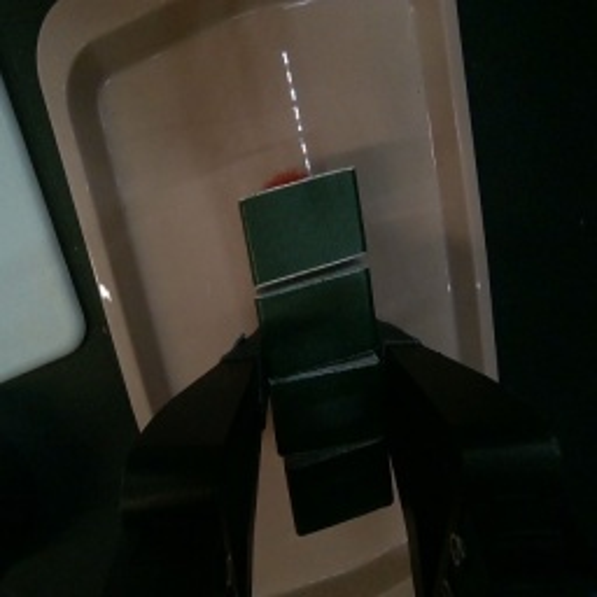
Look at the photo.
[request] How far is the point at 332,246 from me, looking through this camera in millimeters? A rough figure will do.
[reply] The depth is 107 millimetres.
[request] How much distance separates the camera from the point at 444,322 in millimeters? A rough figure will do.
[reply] It's about 167 millimetres away.
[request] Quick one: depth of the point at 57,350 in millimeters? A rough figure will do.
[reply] I'd estimate 141 millimetres.
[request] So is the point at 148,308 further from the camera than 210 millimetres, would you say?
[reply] No
